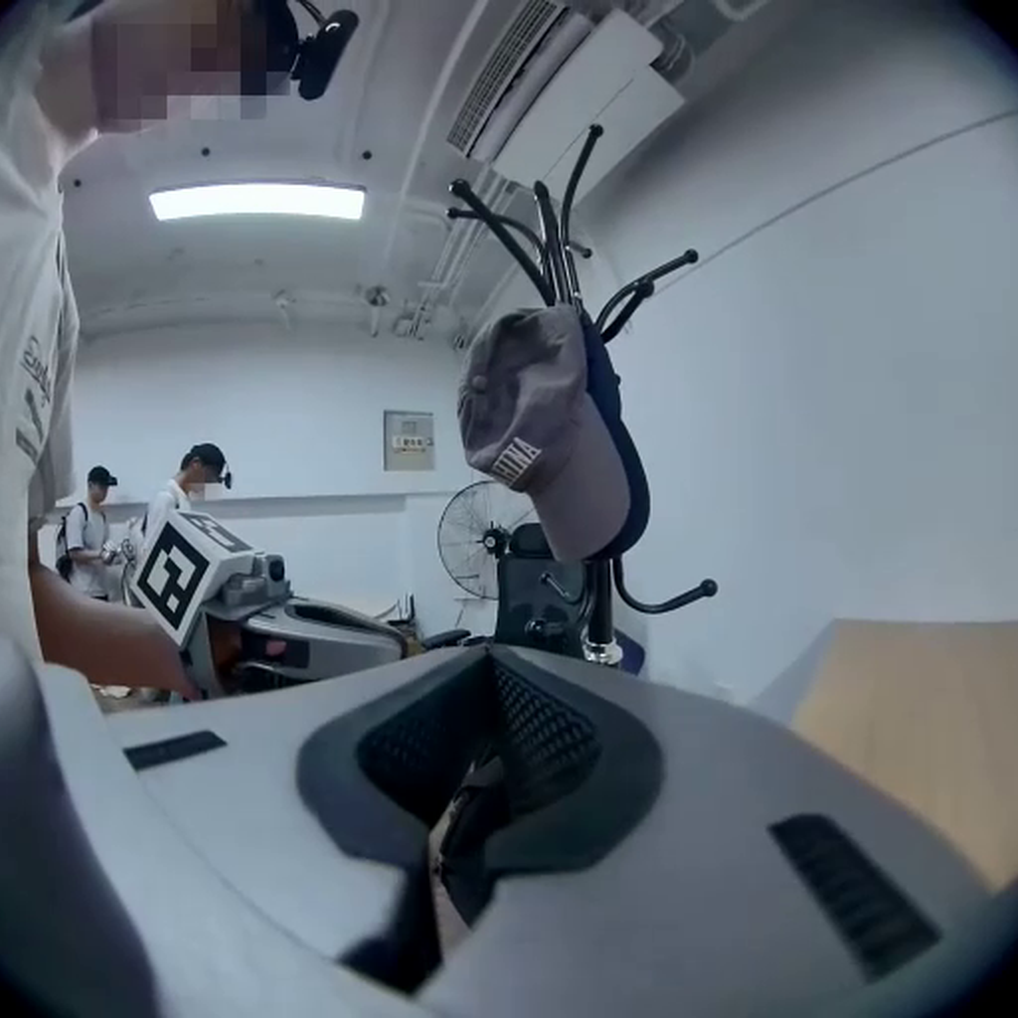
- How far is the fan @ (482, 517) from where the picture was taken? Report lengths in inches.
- I'd estimate 80.5 in.
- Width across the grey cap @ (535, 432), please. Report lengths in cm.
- Roughly 13.2 cm.
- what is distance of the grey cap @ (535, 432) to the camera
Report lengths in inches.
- 10.0 in or so.
